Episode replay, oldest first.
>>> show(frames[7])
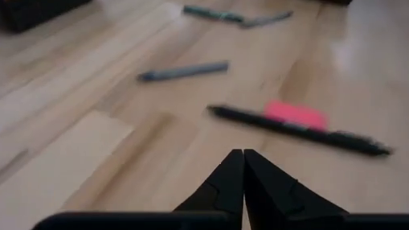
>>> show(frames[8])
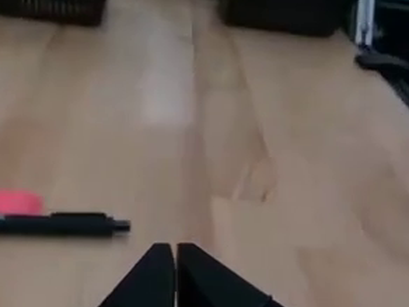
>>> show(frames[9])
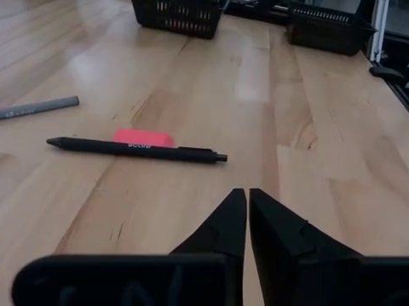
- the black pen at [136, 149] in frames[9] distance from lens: 9.2in
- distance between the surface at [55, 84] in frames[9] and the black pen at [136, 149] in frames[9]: 5.6in
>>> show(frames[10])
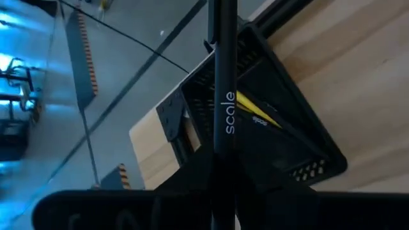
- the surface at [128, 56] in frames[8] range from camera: 16.9in
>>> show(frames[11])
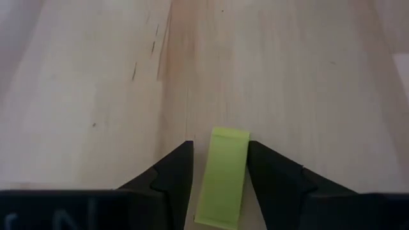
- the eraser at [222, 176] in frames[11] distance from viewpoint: 3.8in
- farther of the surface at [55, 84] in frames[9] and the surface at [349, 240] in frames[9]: The surface at [55, 84] in frames[9]
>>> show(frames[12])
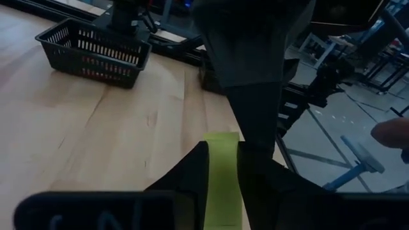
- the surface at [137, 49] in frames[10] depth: 72.4in
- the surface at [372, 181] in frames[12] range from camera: 77.6in
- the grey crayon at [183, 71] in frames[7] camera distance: 10.1in
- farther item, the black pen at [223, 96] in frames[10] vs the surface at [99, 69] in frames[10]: The surface at [99, 69] in frames[10]
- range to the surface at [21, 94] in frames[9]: 11.1in
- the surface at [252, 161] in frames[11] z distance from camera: 3.8in
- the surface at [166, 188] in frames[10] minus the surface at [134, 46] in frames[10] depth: -71.4in
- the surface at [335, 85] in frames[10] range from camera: 7.8in
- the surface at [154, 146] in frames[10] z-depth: 14.0in
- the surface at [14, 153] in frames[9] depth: 8.8in
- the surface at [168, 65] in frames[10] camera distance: 62.6in
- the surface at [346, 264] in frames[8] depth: 10.2in
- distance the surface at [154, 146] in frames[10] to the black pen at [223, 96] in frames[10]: 11.3in
